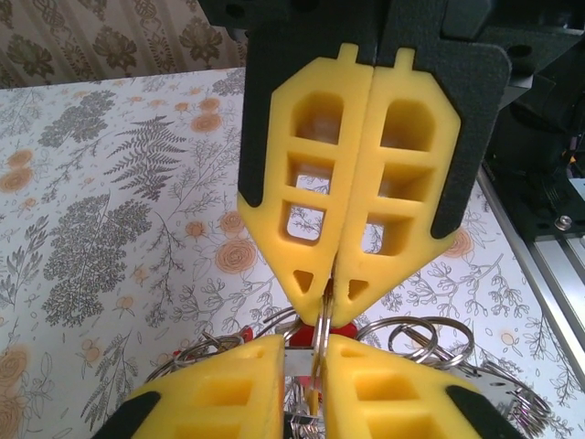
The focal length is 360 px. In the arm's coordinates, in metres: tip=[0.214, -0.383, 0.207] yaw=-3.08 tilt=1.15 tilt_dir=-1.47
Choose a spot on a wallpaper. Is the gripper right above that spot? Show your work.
Wallpaper: at (131, 256)
Where the gripper would land: (303, 354)
Gap right in the picture ≈ -0.180 m
Gap up in the picture ≈ 0.162 m
Picture right, in the arm's axes = (cos(yaw), sin(yaw)) = (cos(-3.08), sin(-3.08)) = (-0.998, -0.062)
Picture up, in the arm's axes = (-sin(yaw), cos(yaw)) = (0.062, -0.998)
Move = gap right · picture right + gap up · picture up = -0.180 · (-0.998, -0.062) + 0.162 · (0.062, -0.998) = (0.190, -0.151) m
New position = tip + move = (0.214, -0.383) + (0.190, -0.151) = (0.404, -0.534) m
Distance to move = √(0.190² + (-0.151)²) = 0.243 m
Lined up (within 0.02 m)? 0.243 ≥ 0.02, so no
